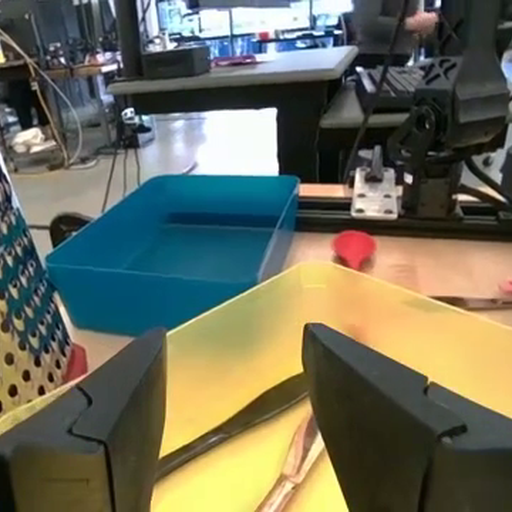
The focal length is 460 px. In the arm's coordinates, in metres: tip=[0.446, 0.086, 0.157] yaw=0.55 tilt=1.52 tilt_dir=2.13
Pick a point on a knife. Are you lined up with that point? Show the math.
Knife: pixel (285, 396)
Spot straight below the gripper: below the image
Gap right in the image ~ 0.042 m
Gap up in the image ~ 0.156 m
Image right, in the arm's axes = (cos(yaw), sin(yaw)) = (cos(0.55), sin(0.55)) = (0.853, 0.523)
Image up, in the arm's axes = (-sin(yaw), cos(yaw)) = (-0.523, 0.853)
Move = gap right * image right + gap up * image up = 0.042 * (0.853, 0.523) + 0.156 * (-0.523, 0.853) = (-0.046, 0.155) m
Target = tip + move = (0.446, 0.086) + (-0.046, 0.155) = (0.400, 0.241) m
Length of the move = sqrt((-0.046)**2 + 0.155**2) = 0.162 m
Lined up (within 0.02 m)? 0.162 >= 0.02, so no
